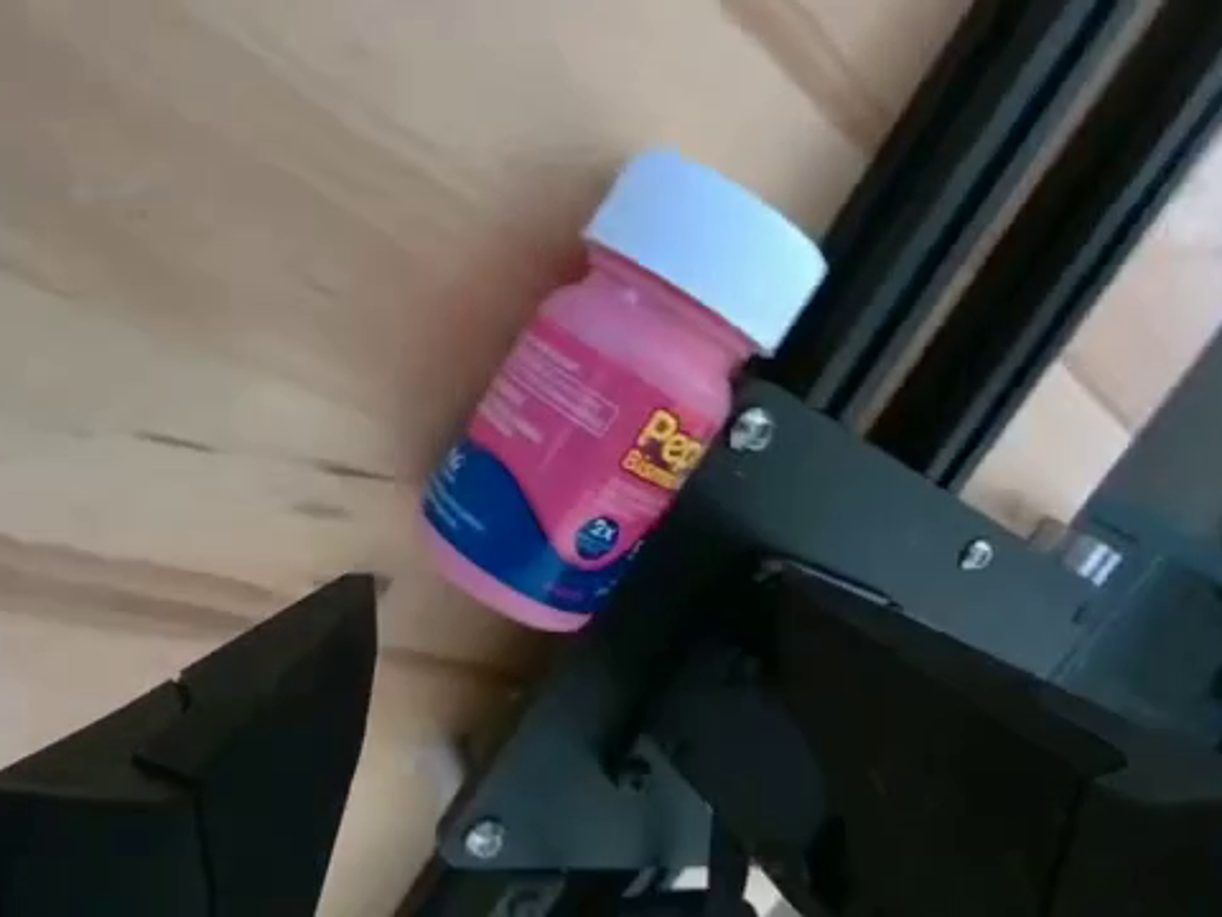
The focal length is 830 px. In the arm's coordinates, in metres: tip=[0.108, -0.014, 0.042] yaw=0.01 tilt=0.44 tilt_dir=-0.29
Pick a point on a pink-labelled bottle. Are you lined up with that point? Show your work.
Pink-labelled bottle: at (599, 419)
Going straight down, the gripper lands at: (485, 483)
Error right in the picture ≈ 0.016 m
Error up in the picture ≈ 0.011 m
Picture right, in the arm's axes = (cos(yaw), sin(yaw)) = (cos(0.01), sin(0.01)) = (1.000, 0.010)
Picture up, in the arm's axes = (-sin(yaw), cos(yaw)) = (-0.010, 1.000)
Move = error right × picture right + error up × picture up = 0.016 × (1.000, 0.010) + 0.011 × (-0.010, 1.000) = (0.016, 0.011) m
New position = tip + move = (0.108, -0.014) + (0.016, 0.011) = (0.124, -0.003) m
Distance to move = √(0.016² + 0.011²) = 0.019 m
Lined up (within 0.02 m)? 0.019 < 0.02, so yes
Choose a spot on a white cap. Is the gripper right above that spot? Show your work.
White cap: at (683, 220)
Going straight down, the gripper lands at: (485, 483)
Error right in the picture ≈ 0.032 m
Error up in the picture ≈ 0.041 m
Picture right, in the arm's axes = (cos(yaw), sin(yaw)) = (cos(0.01), sin(0.01)) = (1.000, 0.010)
Picture up, in the arm's axes = (-sin(yaw), cos(yaw)) = (-0.010, 1.000)
Move = error right × picture right + error up × picture up = 0.032 × (1.000, 0.010) + 0.041 × (-0.010, 1.000) = (0.032, 0.041) m
New position = tip + move = (0.108, -0.014) + (0.032, 0.041) = (0.140, 0.027) m
Distance to move = √(0.032² + 0.041²) = 0.052 m
Lined up (within 0.02 m)? 0.052 ≥ 0.02, so no
